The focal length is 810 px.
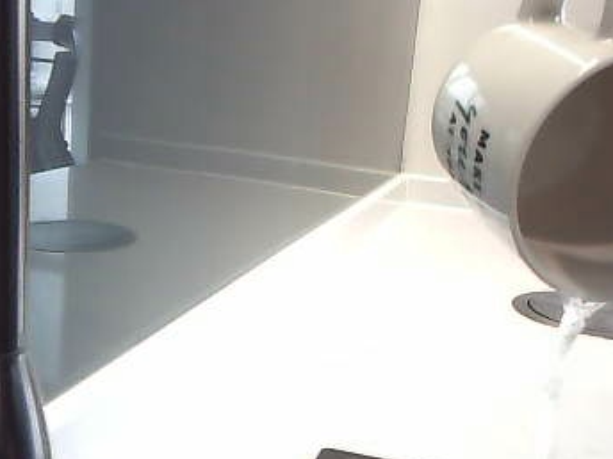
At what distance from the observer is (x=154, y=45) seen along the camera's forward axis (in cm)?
52.4

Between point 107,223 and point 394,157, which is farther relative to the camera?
point 394,157

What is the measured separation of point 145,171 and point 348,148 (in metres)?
0.523

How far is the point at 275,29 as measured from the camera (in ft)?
2.396

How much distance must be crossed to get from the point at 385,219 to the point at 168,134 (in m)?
0.756

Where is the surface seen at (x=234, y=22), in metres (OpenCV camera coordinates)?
(-0.056, -0.163, 0.645)

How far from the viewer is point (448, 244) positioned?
1.146m

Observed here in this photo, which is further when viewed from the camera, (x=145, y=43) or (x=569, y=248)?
(x=145, y=43)

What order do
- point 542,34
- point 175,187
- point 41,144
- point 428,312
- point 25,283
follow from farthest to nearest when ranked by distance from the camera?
1. point 428,312
2. point 175,187
3. point 41,144
4. point 542,34
5. point 25,283

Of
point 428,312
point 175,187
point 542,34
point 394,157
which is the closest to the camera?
point 542,34

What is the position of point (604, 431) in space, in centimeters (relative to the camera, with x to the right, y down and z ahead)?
(20.9, 14.1, 55.6)

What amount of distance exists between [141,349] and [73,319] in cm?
7.0

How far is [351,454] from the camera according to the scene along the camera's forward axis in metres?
0.495

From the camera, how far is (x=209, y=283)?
0.655 meters

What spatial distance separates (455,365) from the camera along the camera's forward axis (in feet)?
2.199

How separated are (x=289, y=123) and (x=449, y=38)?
2.016 feet

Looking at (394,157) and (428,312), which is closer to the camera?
(428,312)

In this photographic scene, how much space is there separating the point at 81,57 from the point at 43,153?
60 millimetres

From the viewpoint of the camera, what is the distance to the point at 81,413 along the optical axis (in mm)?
436

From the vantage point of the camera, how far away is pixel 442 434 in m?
0.539

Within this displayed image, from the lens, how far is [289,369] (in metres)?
0.639

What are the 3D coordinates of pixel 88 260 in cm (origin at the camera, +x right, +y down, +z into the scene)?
(-12.7, 1.8, 47.6)

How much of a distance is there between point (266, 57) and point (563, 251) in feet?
1.508
